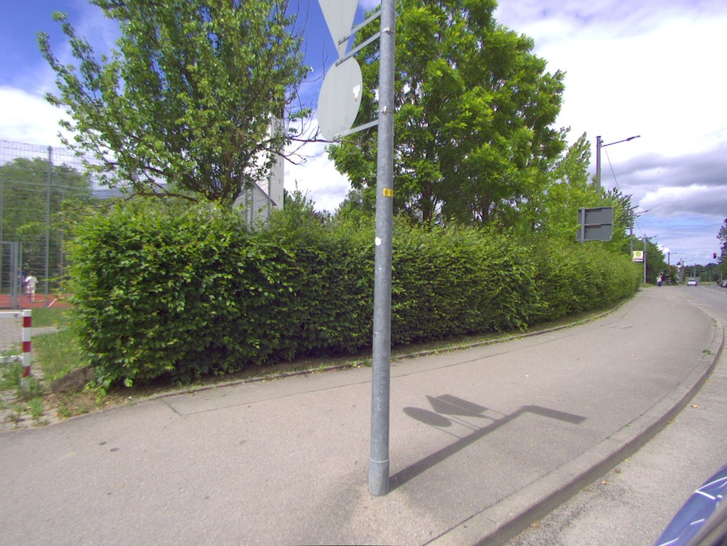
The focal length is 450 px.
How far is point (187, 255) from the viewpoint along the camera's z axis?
494cm

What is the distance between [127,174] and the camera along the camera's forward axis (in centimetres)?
575

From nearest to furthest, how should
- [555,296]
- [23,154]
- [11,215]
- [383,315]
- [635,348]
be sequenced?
[383,315] < [635,348] < [555,296] < [23,154] < [11,215]

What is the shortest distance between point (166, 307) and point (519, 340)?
6.60m

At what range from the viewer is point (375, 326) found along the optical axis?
6974mm

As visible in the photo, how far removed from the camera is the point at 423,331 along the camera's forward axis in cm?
792

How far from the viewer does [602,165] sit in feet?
87.9

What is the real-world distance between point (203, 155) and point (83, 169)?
2106mm

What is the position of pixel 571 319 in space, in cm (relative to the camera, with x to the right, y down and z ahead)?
(556, 119, 1231)

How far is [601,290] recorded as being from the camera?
16284mm

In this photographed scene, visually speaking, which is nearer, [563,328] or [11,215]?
[563,328]

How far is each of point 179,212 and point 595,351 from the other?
7.09 meters

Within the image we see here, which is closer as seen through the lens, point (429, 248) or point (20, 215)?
point (429, 248)

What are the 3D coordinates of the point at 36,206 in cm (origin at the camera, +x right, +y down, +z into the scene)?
(-1786, -349, 2397)

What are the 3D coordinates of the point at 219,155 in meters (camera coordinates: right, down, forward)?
(-1.98, -1.55, 6.12)

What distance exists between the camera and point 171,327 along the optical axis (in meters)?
4.88

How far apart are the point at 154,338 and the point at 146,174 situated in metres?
2.96

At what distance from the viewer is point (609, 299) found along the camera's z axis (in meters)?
18.6

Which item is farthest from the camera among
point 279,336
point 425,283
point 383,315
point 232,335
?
point 425,283

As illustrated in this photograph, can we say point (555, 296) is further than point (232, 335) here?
Yes

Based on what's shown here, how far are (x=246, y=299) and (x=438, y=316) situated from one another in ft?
12.5

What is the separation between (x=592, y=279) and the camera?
14705mm

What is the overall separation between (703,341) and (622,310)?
750 centimetres
